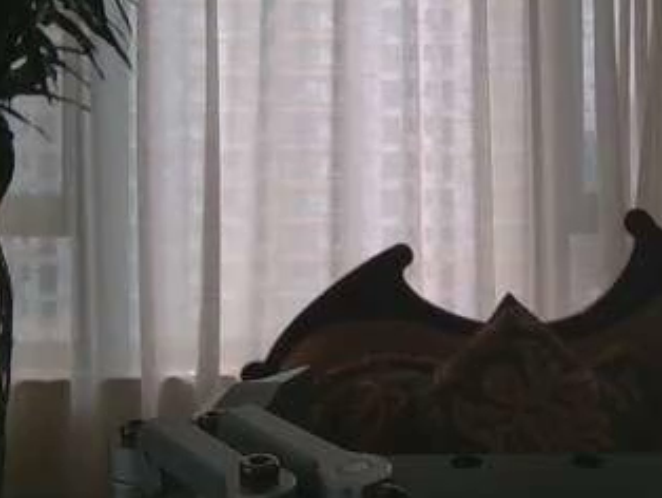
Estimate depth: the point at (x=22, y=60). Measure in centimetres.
About 185.1 cm.

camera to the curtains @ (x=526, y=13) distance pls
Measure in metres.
About 2.340 m.

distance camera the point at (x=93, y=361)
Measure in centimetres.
About 248.4 cm.

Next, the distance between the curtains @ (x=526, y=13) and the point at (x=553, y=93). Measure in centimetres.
About 24.9 cm.

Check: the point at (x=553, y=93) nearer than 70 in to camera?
No.

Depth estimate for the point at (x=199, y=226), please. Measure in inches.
About 96.0 in.

